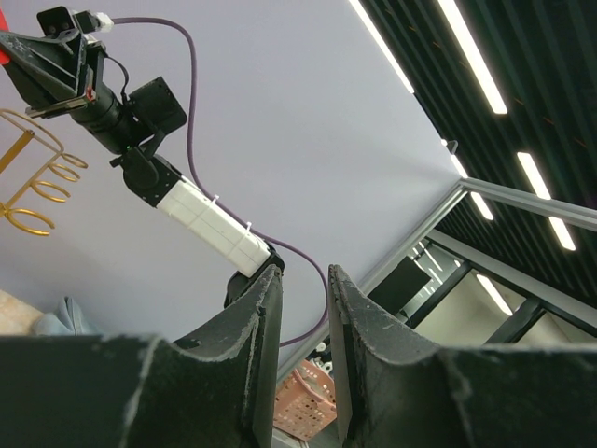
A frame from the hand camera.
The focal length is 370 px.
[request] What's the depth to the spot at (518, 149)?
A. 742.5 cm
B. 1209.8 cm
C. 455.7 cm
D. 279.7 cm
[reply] D.
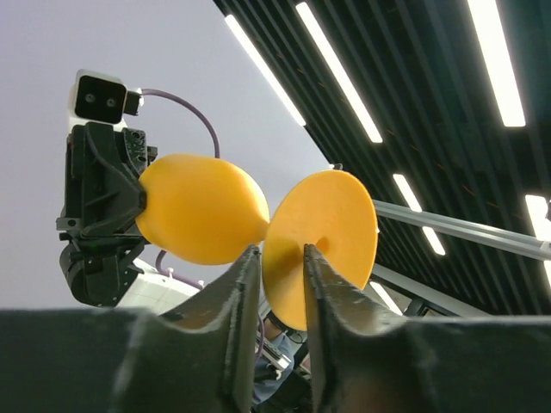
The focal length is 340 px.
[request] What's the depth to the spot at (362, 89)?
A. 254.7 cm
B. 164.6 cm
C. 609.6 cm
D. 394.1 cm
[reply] A.
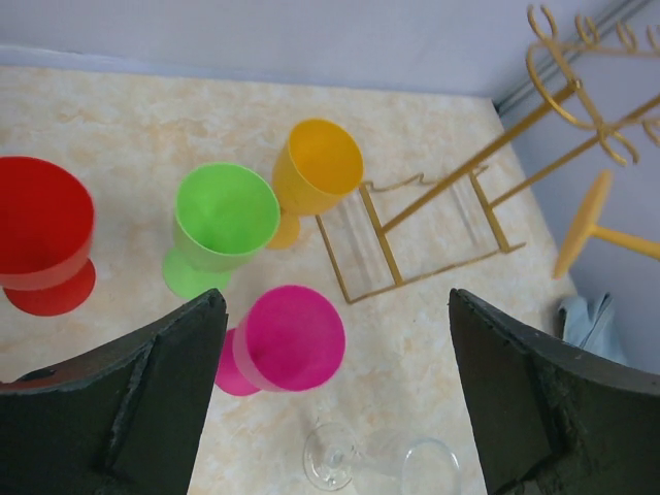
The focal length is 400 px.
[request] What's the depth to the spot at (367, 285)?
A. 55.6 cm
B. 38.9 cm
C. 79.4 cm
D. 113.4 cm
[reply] A.
